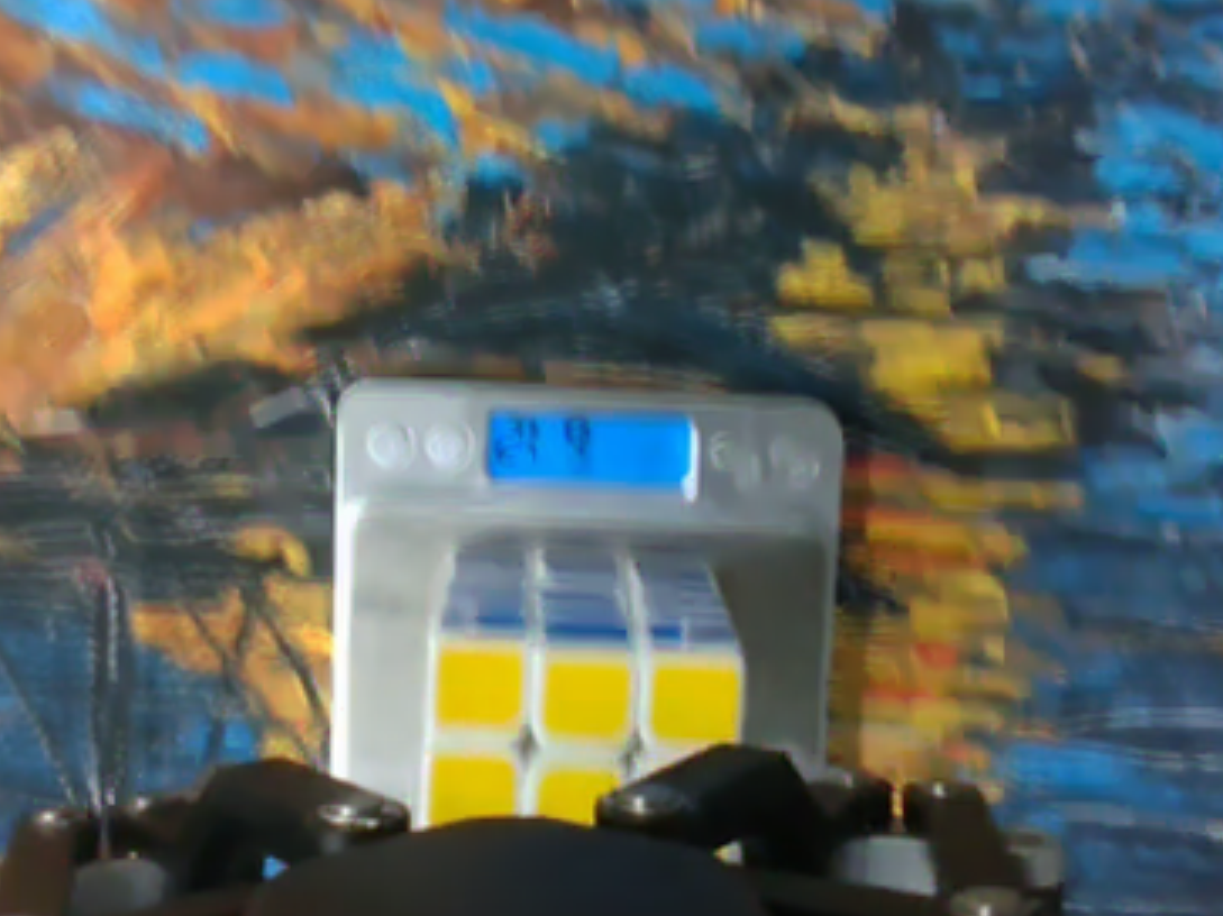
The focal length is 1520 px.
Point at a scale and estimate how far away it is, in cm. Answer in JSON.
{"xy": [591, 530], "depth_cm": 31.8}
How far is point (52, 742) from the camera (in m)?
0.34
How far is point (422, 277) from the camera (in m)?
0.32
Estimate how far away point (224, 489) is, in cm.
32.8
